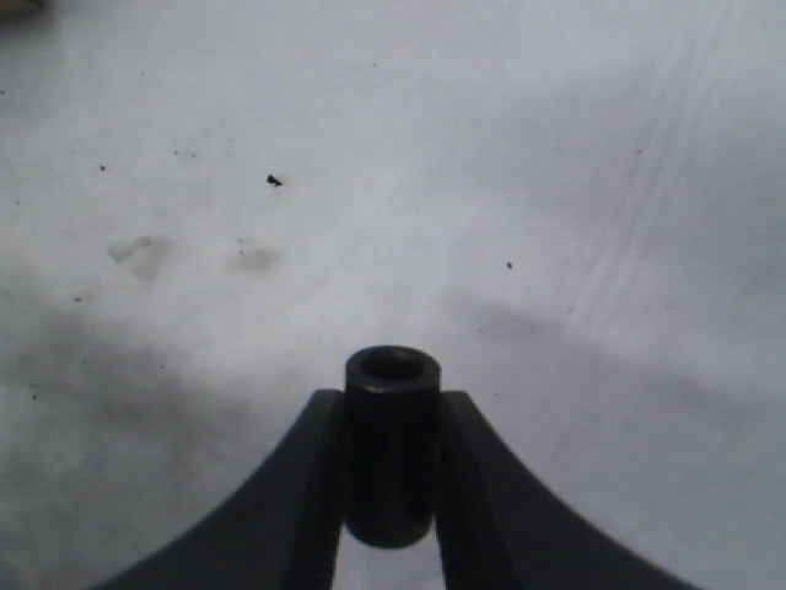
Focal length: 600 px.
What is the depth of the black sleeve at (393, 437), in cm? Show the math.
Actual span ≈ 3.6 cm
Edge pixels: (393, 346), (393, 547)
Span in the image = 547 - 346 = 201 px
Depth = focal length · actual span / span in the image = 600 · 3.6 / 201 = 10.7 cm
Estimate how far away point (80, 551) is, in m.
0.19
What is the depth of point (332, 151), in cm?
16.8
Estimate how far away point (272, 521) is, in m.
0.07
